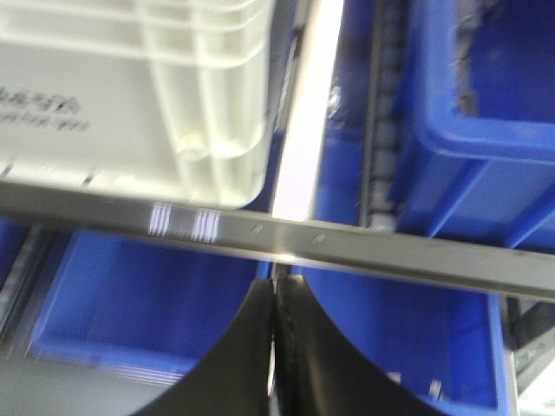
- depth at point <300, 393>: 7.1 cm
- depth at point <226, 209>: 38.1 cm
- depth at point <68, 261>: 72.9 cm
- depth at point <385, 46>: 49.9 cm
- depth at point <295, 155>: 39.5 cm
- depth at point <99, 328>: 82.0 cm
